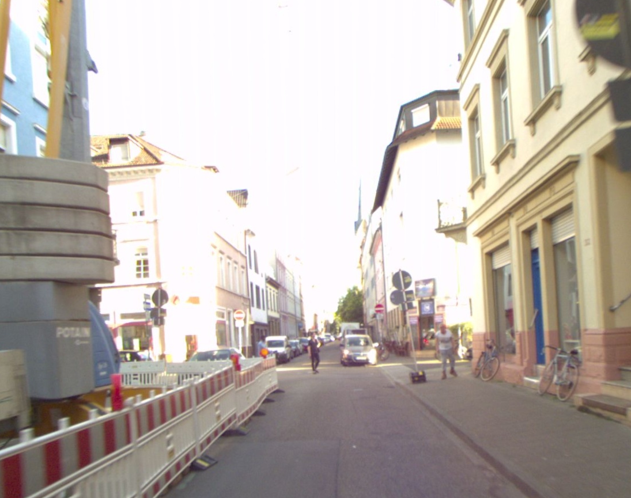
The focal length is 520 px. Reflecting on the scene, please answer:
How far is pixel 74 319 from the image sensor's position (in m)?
6.65

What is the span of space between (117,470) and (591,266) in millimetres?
7319

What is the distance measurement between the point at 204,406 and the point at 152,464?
209 cm

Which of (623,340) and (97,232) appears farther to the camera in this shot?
(623,340)

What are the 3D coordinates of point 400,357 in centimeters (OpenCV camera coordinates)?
(527, 667, 3115)

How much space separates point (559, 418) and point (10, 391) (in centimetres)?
728

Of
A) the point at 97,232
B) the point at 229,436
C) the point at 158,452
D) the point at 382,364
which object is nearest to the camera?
the point at 158,452

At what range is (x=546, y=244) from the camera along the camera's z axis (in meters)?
10.1

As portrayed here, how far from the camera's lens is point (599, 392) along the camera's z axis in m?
7.52

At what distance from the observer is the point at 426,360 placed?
27.6 metres

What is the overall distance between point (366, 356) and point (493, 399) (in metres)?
15.2

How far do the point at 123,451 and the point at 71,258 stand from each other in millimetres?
3045

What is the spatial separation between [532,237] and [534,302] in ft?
4.60

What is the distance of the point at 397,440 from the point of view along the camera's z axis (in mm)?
7760

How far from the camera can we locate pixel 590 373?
310 inches

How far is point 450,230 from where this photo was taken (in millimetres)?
16587

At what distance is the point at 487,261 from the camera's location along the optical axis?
47.0 feet

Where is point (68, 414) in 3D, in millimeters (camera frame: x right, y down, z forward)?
(-3158, 2138, 6647)

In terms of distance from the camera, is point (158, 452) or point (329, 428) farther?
point (329, 428)

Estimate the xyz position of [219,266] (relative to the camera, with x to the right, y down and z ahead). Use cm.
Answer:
(-614, 134, 3484)

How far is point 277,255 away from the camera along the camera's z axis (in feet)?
219

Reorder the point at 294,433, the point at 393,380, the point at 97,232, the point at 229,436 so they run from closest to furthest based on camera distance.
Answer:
1. the point at 97,232
2. the point at 229,436
3. the point at 294,433
4. the point at 393,380
